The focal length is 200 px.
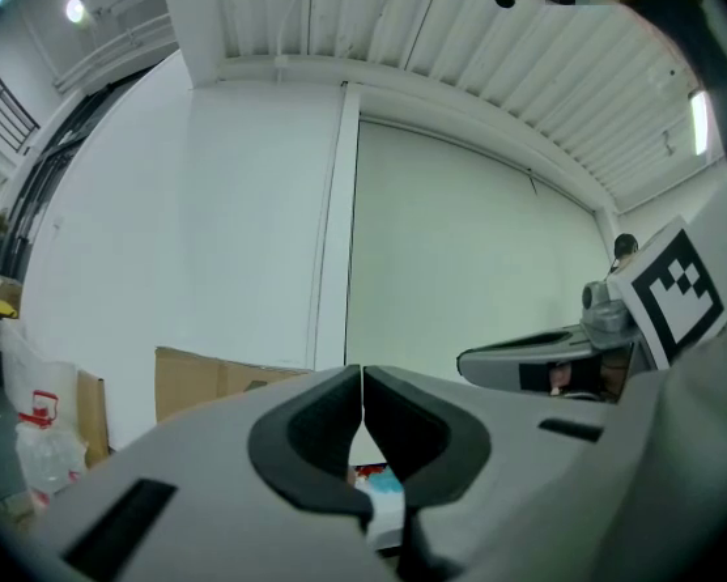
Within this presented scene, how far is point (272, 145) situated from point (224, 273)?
0.696m

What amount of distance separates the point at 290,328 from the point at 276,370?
15.0 cm

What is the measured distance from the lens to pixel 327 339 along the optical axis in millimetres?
658

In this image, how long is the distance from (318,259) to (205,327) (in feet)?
1.624

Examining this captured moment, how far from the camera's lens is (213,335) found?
61.0 cm

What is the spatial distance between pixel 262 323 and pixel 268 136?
95.6 cm

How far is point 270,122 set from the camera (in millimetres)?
825

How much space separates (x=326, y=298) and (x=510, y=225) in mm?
1470

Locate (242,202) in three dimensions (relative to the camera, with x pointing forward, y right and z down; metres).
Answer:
(0.718, -0.524, -0.375)

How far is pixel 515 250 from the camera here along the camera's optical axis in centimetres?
121.6

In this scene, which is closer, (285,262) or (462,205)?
(285,262)

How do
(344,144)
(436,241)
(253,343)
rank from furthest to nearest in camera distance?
1. (436,241)
2. (344,144)
3. (253,343)

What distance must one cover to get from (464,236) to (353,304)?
825 mm

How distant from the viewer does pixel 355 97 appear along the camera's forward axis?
3.164 feet

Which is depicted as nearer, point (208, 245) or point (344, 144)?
point (208, 245)

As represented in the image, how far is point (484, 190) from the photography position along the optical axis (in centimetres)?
126.3

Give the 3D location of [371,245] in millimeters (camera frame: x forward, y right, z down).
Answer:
(995, 44, -236)

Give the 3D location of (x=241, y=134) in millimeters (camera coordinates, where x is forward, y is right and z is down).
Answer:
(778, -676, -845)

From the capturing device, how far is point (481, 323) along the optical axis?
104.3 cm

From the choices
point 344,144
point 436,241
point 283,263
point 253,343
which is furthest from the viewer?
point 436,241

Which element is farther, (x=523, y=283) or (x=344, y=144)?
(x=523, y=283)

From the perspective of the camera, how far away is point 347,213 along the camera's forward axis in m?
0.767

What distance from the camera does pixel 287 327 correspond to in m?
0.670
